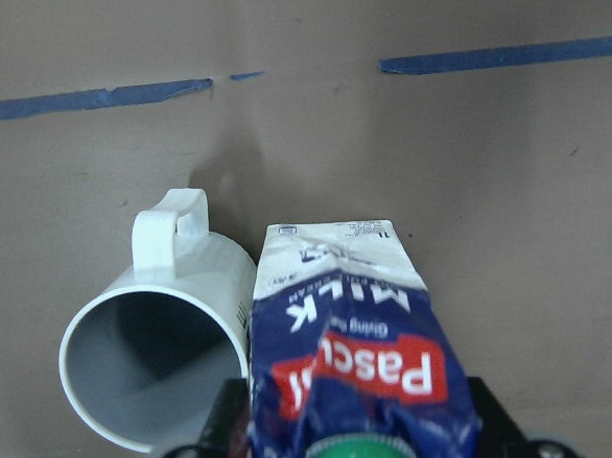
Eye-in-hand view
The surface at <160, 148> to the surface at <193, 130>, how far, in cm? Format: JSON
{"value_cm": 2.2}
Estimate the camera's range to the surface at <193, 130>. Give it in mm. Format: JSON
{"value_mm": 272}
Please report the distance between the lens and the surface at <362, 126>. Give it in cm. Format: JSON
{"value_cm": 27.1}
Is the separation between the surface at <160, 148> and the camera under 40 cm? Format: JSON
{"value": true}
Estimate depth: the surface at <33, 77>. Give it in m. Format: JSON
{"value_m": 0.264}
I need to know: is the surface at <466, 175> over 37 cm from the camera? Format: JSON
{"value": false}
